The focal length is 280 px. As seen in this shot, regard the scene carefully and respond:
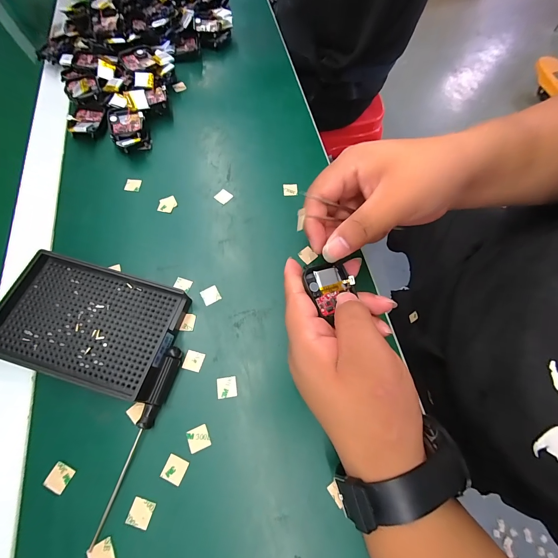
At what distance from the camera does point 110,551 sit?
18.4 cm

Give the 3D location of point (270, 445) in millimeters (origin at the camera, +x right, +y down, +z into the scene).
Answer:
(-7, 126, 213)

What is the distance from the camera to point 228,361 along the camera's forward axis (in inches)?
9.27

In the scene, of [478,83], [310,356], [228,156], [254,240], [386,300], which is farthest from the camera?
[478,83]

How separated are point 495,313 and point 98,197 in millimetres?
413

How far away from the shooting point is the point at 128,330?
0.755ft

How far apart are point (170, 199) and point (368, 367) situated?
25.7 centimetres

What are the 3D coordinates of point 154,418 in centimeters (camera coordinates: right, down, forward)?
(-9.5, 10.7, 21.5)

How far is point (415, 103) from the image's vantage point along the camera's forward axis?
1.571 m

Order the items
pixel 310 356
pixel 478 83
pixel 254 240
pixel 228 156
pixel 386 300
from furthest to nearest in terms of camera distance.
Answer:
pixel 478 83
pixel 228 156
pixel 254 240
pixel 386 300
pixel 310 356

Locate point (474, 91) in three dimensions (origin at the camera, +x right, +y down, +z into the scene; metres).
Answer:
(1.064, -1.022, 1.528)

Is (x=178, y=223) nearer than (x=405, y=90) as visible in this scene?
Yes

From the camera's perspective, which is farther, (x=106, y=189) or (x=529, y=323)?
(x=106, y=189)

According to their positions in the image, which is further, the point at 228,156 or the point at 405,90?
the point at 405,90

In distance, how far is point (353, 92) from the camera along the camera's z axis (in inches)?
26.02

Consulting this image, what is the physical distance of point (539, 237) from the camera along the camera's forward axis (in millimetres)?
282

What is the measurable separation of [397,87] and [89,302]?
6.135ft

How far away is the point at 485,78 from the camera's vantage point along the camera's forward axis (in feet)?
5.082

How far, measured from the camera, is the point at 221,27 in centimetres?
40.7

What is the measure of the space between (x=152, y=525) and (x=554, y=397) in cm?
27.6

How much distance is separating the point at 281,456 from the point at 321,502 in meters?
0.040

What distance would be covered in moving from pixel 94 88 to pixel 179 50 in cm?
13.4

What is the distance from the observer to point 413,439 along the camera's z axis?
146mm
